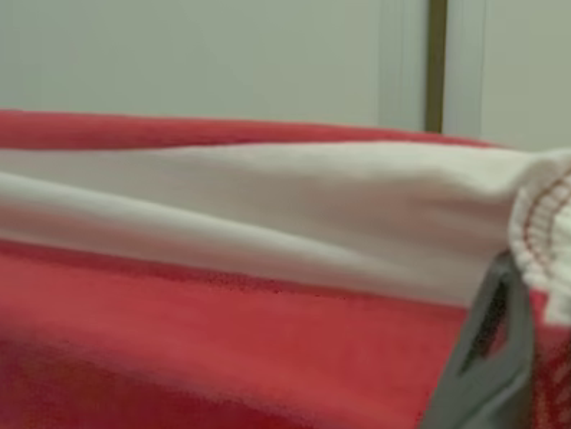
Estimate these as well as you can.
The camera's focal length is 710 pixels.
Q1. In the actual world, the spot at (39, 46) is how far from the spot at (311, 12)? Tell me briefly.
A1. About 239 millimetres apart.

Q2. Tell me the distance from the viewpoint to the spot at (311, 12). Answer in a sentence.
A2. It's about 578 millimetres away.

Q3. If I drew a straight line from the spot at (350, 49) to the spot at (390, 32), how long would it be? Tell me briefly.
A3. Straight line: 34 millimetres.

Q4. Which of these is closer to the viewer: the spot at (39, 46) or the spot at (390, 32)? Tell me briefly.
A4. Should be the spot at (390, 32).

Q5. What depth would a depth sensor at the camera report for the spot at (2, 84)? Answer in a sentence.
A5. It's 698 millimetres away.

Q6. The spot at (227, 2): less than 1000 millimetres from camera?
A6. Yes.

Q7. If I'm looking through this camera, how far away is the spot at (222, 98)? Tell me briefly.
A7. 613 millimetres.

Q8. Please tell me the depth of the spot at (350, 49) as seen from the camera. Answer in a sentence.
A8. It's roughly 567 millimetres from the lens.

